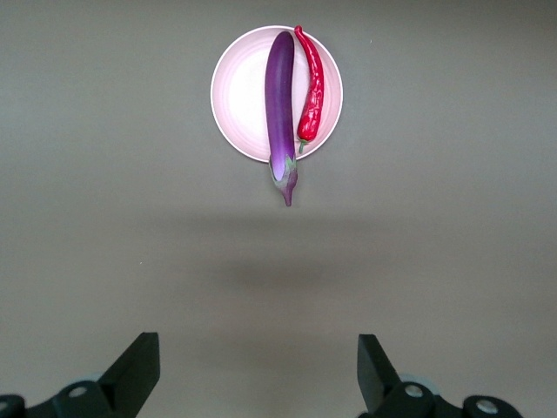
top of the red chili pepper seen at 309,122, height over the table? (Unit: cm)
3.3 cm
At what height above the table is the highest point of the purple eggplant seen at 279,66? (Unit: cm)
6.4 cm
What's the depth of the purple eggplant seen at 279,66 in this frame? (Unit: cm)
47.7 cm
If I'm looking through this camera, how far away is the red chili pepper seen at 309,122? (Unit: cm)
49.6 cm
